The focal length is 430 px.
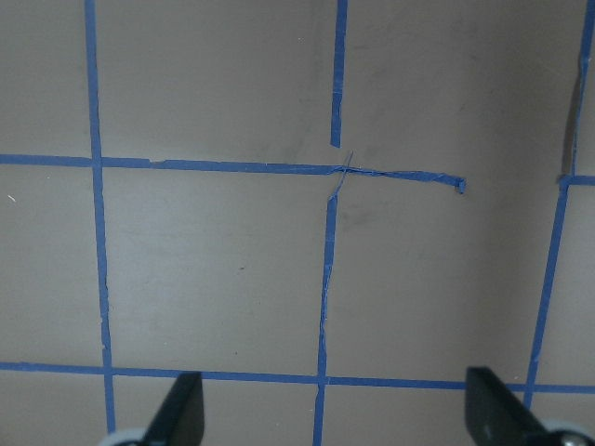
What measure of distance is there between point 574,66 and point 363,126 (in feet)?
0.686

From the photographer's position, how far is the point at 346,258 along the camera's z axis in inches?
18.10

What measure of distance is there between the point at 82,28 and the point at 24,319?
1.046 ft

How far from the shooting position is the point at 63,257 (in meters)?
0.466

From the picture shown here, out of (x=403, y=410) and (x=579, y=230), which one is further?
(x=403, y=410)

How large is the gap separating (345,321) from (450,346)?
0.120 meters

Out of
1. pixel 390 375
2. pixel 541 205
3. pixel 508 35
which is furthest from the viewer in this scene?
pixel 390 375

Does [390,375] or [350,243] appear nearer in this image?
[350,243]

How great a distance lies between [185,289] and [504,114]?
375 millimetres

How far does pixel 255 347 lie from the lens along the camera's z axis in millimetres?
483

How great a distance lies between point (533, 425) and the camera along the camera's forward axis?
0.364 ft

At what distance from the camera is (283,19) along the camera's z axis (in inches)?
16.21

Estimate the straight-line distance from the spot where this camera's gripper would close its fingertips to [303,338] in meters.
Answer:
0.327

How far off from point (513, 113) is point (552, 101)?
0.039 m

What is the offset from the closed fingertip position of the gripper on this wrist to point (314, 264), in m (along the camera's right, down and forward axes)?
(0.005, -0.015, 0.302)

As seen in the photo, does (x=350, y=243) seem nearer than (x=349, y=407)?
Yes

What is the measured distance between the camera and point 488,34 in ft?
1.348

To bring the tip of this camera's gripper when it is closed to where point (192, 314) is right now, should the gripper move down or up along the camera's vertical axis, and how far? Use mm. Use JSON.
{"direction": "down", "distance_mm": 42}

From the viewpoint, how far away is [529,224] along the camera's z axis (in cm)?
44.8

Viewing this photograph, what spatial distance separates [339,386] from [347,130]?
28.5 centimetres

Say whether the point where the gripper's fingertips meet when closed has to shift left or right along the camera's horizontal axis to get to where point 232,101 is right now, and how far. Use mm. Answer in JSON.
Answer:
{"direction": "left", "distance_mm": 78}

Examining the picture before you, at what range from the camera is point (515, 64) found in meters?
0.416

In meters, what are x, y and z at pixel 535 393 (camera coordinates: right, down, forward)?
(0.269, 0.192, 0.488)

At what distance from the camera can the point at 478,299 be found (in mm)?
466

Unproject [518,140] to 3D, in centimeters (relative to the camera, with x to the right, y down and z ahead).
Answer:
(21.9, -8.4, 43.1)

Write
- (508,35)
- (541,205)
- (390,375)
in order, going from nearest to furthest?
1. (508,35)
2. (541,205)
3. (390,375)

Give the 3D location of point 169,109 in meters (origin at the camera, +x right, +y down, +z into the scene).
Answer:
(-0.129, -0.115, 0.432)
